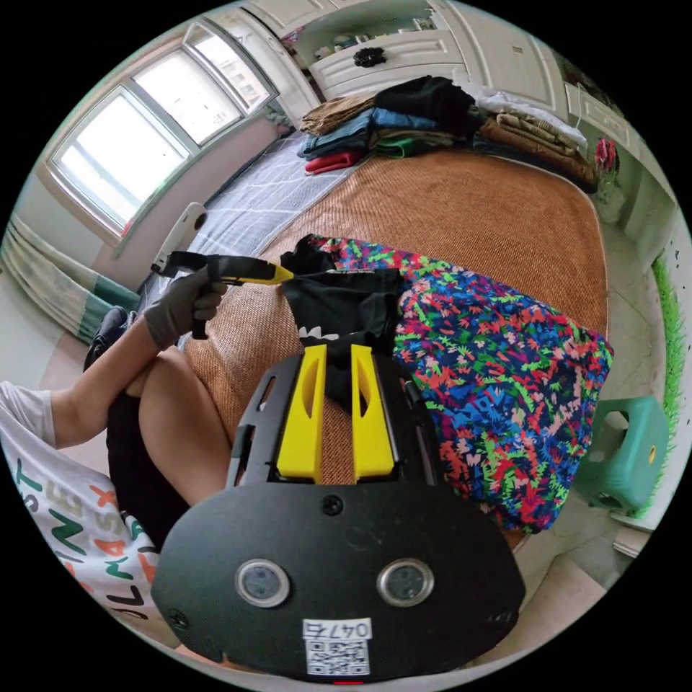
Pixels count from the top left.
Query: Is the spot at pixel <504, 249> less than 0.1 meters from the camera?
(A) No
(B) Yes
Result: A
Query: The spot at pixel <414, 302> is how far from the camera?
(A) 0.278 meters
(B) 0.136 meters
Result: A
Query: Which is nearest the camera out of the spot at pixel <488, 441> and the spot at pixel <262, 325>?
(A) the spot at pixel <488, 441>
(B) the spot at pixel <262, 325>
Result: A
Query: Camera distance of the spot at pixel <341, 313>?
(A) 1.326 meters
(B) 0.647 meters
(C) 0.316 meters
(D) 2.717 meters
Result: C
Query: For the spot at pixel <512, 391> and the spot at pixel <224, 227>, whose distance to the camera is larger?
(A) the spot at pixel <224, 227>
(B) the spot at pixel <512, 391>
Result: A
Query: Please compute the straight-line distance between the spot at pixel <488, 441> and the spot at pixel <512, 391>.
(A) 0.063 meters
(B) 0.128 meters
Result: A
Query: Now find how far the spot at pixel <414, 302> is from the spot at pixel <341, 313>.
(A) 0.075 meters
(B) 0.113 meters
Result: B
